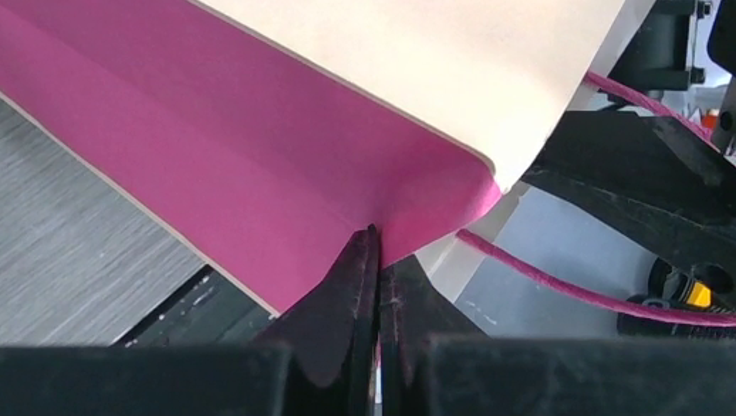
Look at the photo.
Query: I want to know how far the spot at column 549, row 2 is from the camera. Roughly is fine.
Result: ~109 mm
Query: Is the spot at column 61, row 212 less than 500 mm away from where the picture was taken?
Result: yes
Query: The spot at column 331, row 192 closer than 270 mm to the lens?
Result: yes
